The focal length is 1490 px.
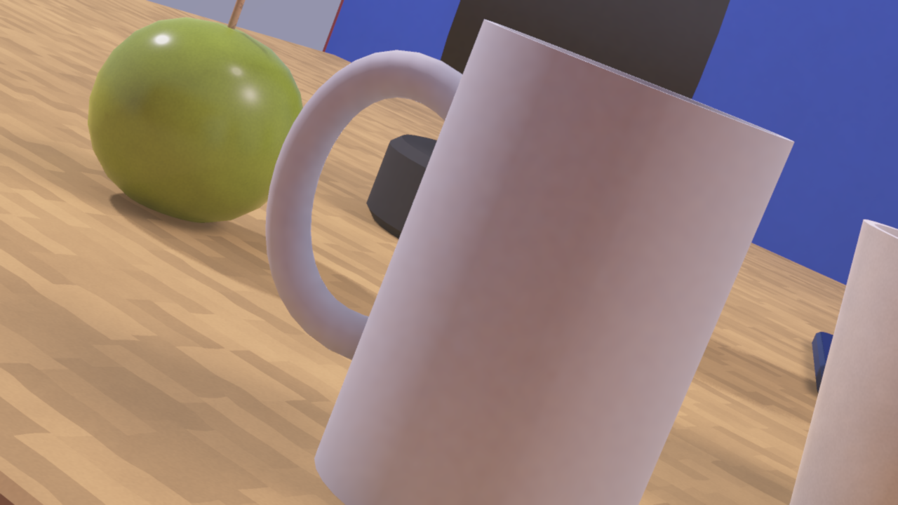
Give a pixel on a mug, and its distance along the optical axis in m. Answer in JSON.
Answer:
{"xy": [524, 275], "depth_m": 0.270}

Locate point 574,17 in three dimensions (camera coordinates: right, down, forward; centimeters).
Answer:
(4.8, -9.0, 56.8)

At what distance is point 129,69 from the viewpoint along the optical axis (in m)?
0.446

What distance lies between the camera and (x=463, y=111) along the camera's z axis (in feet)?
0.931

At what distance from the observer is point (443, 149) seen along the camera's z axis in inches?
11.32

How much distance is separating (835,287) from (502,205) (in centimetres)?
85.2

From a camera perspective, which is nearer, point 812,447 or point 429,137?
point 812,447

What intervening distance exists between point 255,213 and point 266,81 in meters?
0.088

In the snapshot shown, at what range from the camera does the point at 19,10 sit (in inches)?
32.85

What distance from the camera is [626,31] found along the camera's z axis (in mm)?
567

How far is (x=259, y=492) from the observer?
27.7 cm

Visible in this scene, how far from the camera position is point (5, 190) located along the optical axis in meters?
0.425

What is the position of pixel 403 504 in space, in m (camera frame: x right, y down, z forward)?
(-0.008, 0.047, 0.279)

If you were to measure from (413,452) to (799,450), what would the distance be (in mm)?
248

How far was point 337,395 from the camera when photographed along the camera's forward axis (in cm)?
35.5

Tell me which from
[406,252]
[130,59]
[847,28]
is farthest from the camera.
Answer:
[847,28]

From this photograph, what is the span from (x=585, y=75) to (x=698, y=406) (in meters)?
0.256
